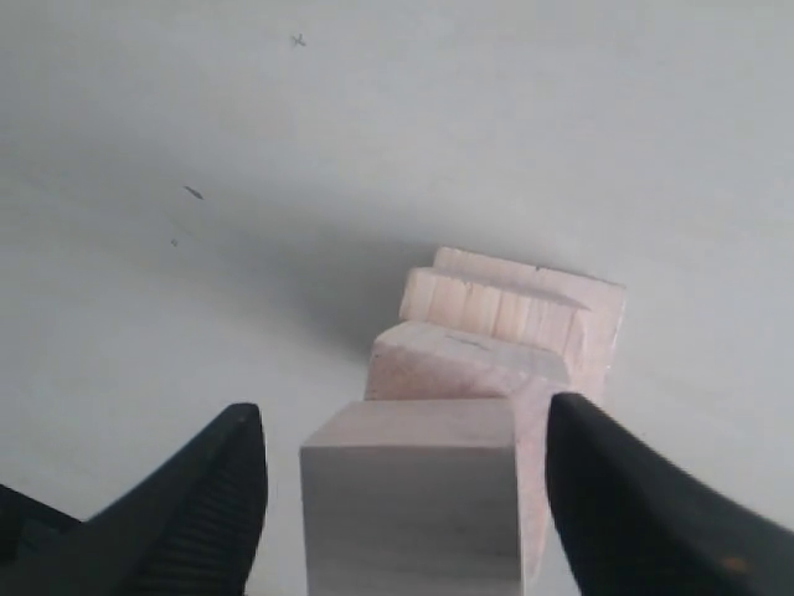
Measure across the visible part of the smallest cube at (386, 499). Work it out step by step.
True span ≈ 4.0 cm
Endpoints: (303, 501), (517, 496)
Span in the image = √((517 − 303)² + (501 − 496)²) = 214 px
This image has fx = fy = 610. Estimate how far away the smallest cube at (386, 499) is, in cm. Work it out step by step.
Depth = focal length × true span / span in the image = 610 × 4.0 / 214 = 11.4 cm
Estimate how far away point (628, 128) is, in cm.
31.9
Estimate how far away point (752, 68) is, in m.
0.30
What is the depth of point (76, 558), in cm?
7.0
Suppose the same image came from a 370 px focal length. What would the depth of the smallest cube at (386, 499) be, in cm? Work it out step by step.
Depth = focal length × true span / span in the image = 370 × 4.0 / 214 = 6.9 cm
